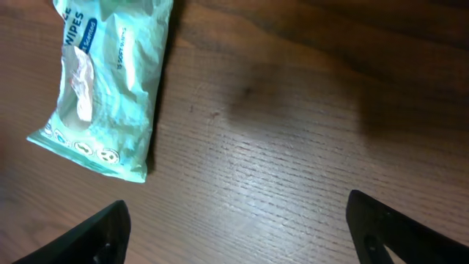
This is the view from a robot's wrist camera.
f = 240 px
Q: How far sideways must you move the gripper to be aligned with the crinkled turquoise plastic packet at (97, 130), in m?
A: 0.077 m left
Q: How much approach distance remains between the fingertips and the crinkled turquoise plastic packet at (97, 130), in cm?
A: 4.9 cm
